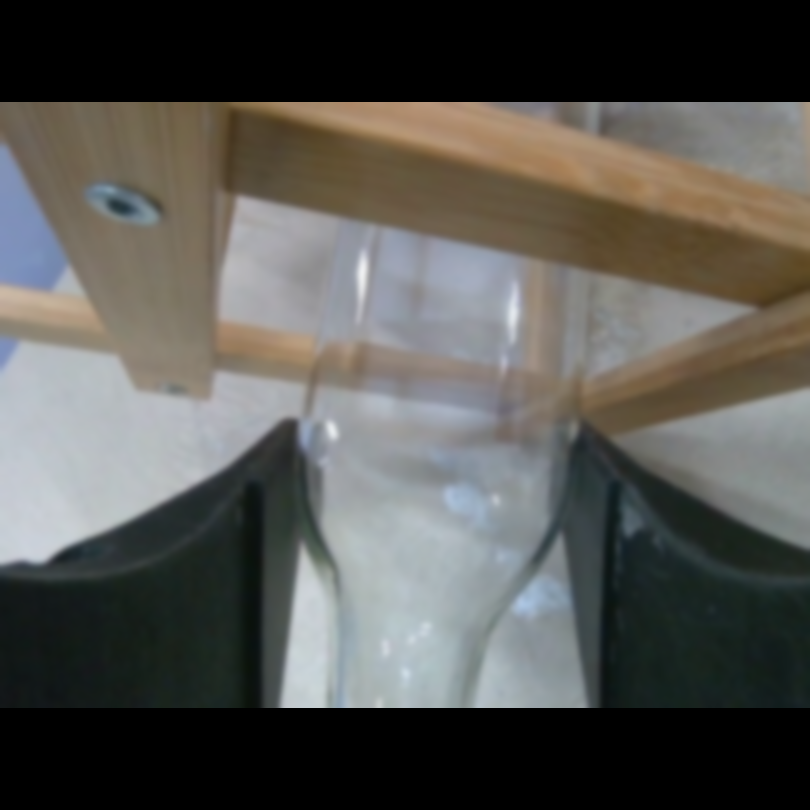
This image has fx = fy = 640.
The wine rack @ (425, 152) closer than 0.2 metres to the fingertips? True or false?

true

